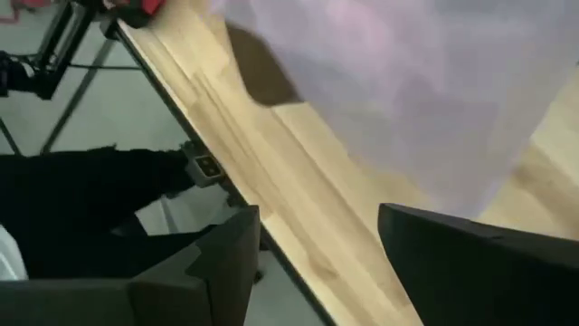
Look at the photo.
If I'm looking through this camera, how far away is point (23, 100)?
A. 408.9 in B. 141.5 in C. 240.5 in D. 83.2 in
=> D
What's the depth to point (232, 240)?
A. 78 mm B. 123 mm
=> A
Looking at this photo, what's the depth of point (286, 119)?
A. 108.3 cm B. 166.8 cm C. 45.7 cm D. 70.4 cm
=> C
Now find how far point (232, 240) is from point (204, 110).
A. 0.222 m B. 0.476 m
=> B
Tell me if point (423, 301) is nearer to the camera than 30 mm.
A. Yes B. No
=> B
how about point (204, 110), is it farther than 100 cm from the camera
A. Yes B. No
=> B
